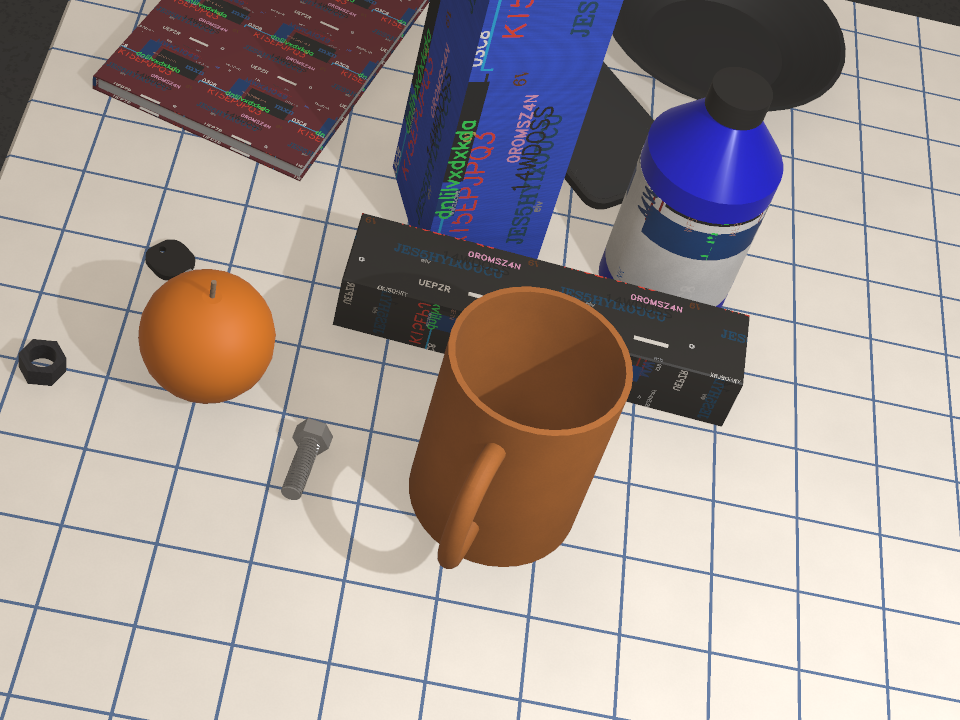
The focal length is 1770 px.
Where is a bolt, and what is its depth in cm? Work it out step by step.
Position in the image: (305, 455)
Opposite edges: (288, 498), (318, 421)
Apparent span = sqrt((318 - 288)^2 + (498 - 421)^2) = 83 px
Actual span: about 4.1 cm
Depth = focal length * actual span / apparent span = 1770 * 4.1 / 83 = 87.4 cm
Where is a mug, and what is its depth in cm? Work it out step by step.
Position in the image: (517, 466)
Opposite edges: (481, 563), (560, 292)
Apparent span = sqrt((560 - 481)^2 + (563 - 292)^2) = 282 px
Actual span: about 13.1 cm
Depth = focal length * actual span / apparent span = 1770 * 13.1 / 282 = 82.2 cm
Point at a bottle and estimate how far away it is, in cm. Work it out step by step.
Position in the image: (698, 193)
Opposite edges: (663, 292), (747, 69)
Apparent span = sqrt((747 - 663)^2 + (292 - 69)^2) = 238 px
Actual span: about 12.3 cm
Depth = focal length * actual span / apparent span = 1770 * 12.3 / 238 = 91.5 cm
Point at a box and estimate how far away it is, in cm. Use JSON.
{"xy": [452, 272], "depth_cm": 87.8}
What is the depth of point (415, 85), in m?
0.911
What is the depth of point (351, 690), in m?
0.766
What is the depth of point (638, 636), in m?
0.812
